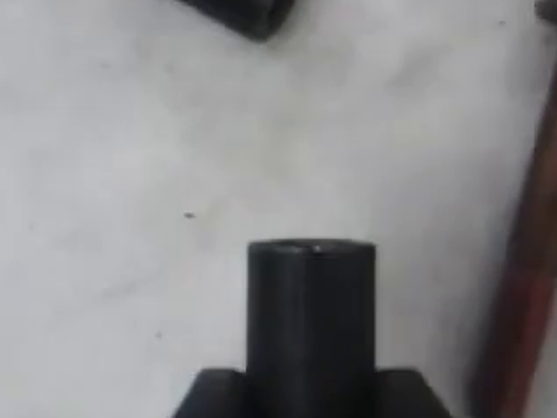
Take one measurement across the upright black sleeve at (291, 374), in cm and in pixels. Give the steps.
Actual size ~ 1.7 cm
Edge pixels: (246, 374), (375, 374)
Apparent size = 375 - 246 = 129 px
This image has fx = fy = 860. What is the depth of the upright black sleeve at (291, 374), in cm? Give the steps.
Depth = focal length * actual size / apparent size = 860 * 1.7 / 129 = 11.3 cm
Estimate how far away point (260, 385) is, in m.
0.114
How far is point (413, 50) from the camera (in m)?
0.141
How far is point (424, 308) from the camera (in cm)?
14.5
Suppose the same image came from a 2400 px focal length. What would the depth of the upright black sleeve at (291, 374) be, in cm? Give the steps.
Depth = focal length * actual size / apparent size = 2400 * 1.7 / 129 = 31.6 cm
